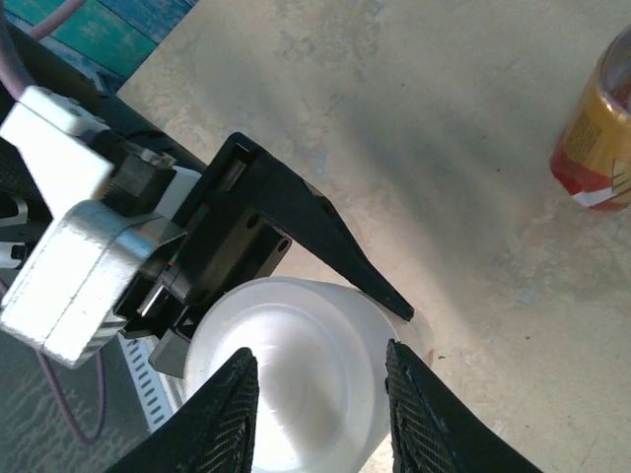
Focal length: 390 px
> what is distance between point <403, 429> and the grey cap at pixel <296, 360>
Approx. 3.1 centimetres
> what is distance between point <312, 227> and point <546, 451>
Approx. 26.9 centimetres
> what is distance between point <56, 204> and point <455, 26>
Approx. 37.9 centimetres
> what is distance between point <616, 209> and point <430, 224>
Approx. 13.4 centimetres
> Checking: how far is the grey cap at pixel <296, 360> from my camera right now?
Approx. 9.9 centimetres
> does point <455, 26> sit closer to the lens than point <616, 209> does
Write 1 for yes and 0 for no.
0
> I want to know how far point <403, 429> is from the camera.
Approx. 8.0 centimetres
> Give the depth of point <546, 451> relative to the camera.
Approx. 28.0 centimetres
